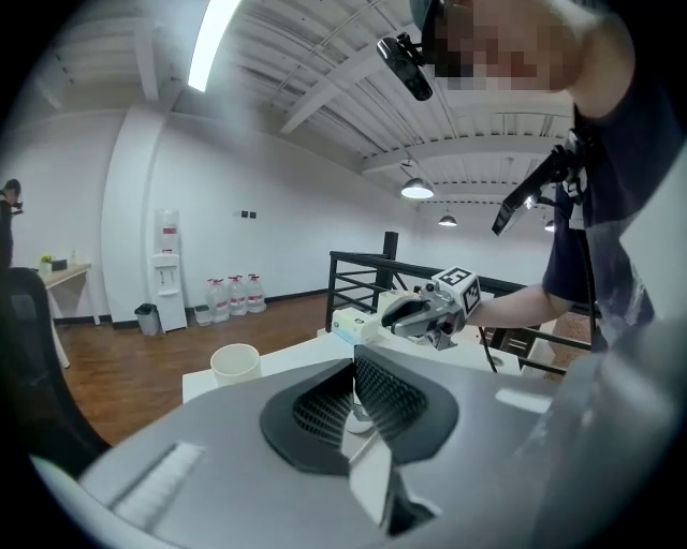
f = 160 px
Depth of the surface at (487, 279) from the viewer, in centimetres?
Its depth is about 74.1 cm.
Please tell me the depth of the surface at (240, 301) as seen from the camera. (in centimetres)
Roughly 192.4 cm from the viewpoint.
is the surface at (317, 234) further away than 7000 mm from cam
no
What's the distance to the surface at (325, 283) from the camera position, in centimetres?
Depth: 321.5 cm.
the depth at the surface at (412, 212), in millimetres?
5241 mm.
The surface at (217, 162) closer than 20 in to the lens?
no
